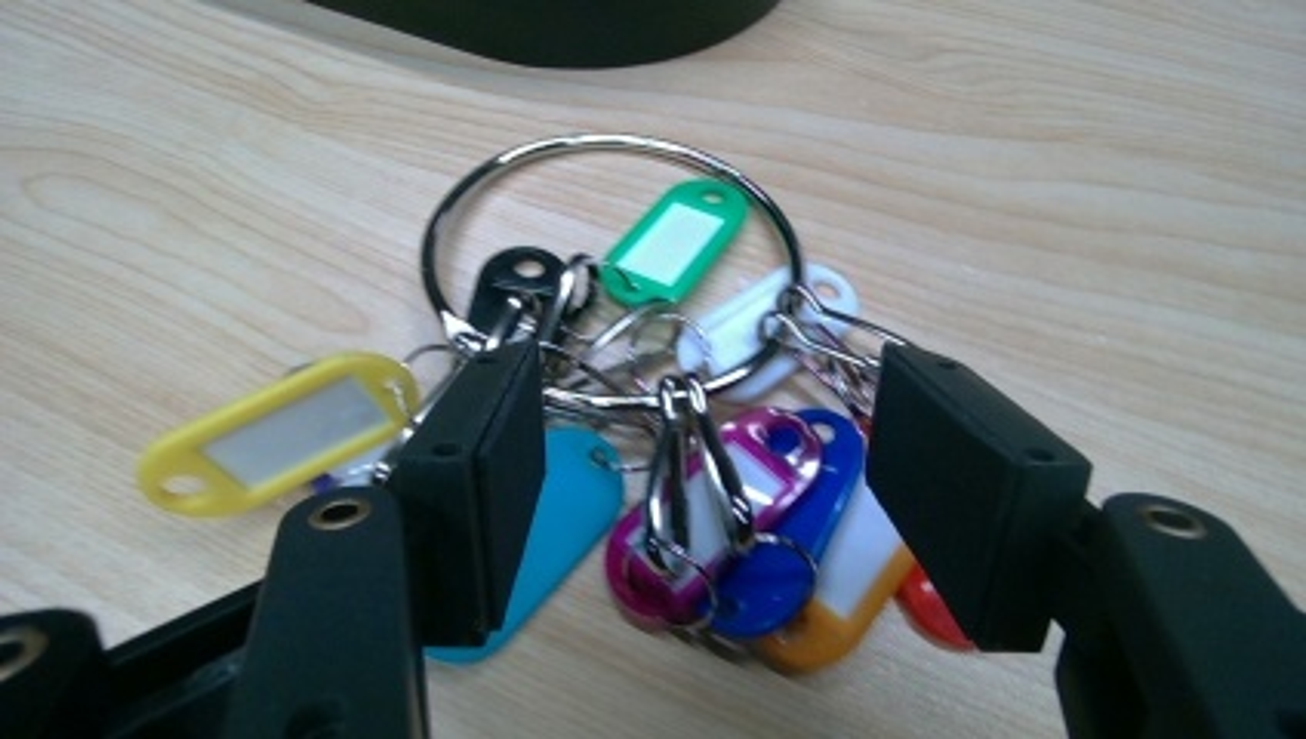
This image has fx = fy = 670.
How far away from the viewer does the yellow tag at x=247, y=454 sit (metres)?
0.114 metres

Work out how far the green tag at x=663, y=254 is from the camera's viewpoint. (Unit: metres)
0.154 metres

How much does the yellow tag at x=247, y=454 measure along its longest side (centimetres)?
4.7 centimetres

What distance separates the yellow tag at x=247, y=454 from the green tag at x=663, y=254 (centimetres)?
9.2 centimetres

